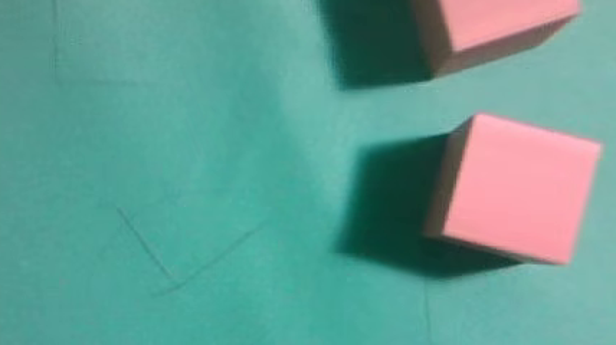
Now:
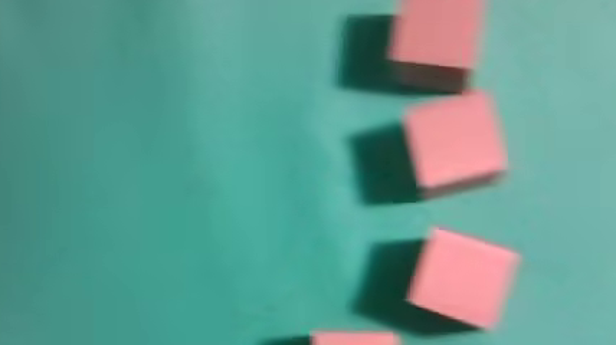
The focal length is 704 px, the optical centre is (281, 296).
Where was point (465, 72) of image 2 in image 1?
out of view
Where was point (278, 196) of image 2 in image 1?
[211, 83]
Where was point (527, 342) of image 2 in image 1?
[589, 275]
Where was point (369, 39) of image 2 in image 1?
out of view
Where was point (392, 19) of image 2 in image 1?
out of view
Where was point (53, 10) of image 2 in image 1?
out of view
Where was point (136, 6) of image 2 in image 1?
out of view
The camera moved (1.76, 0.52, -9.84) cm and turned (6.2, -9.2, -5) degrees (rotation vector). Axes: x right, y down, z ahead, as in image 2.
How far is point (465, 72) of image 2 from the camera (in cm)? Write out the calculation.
Match in image 1: out of view, so can't triangulate
Estimated depth ≈ 25.9 cm
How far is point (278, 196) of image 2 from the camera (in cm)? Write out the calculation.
Match in image 1: (211, 83)
Lens distortion: small
Corrected for the turn = (211, 83) rotated by (-6.2, 9.2, 5) degrees = (340, 164)
Shift in x = 340 - 278 = 62 px
Pixels from centre = 340 - 281 = 59 px
Depth = (focal length * move right - pixels from centre * move ahead) / shift = (704 * 1.76 - 59 * (-9.84)) / 62 = (1239.04 - (-580.56)) / 62 = 1819.6 / 62 = 29.3 cm
